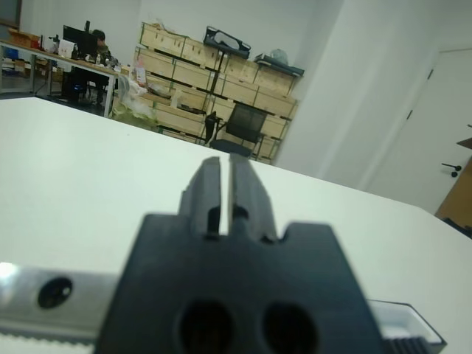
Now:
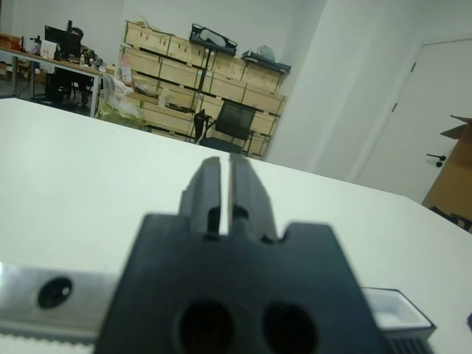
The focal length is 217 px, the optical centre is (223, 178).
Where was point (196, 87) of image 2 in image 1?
[208, 89]
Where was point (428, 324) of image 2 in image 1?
[439, 340]
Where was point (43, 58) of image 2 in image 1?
[61, 57]
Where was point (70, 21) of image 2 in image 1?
[88, 21]
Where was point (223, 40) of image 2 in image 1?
[237, 43]
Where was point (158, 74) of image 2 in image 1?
[172, 76]
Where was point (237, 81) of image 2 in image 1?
[250, 84]
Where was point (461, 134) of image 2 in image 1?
out of view
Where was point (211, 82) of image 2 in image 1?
[223, 85]
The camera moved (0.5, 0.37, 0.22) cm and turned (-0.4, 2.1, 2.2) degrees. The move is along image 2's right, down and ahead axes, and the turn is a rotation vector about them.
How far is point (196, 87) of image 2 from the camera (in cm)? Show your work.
Match in image 1: (208, 89)
Lens distortion: small
With the camera's turn undone = (208, 89) rotated by (0.4, -2.1, -2.2) degrees = (196, 88)
Parallax in y = 88 - 87 = 1 px, too small to triangulate
Depth by eye ~ 245.9 cm
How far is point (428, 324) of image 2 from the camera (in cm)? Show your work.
Match in image 1: (439, 340)
Lens distortion: too large to triangulate
Depth by eye ~ 19.3 cm
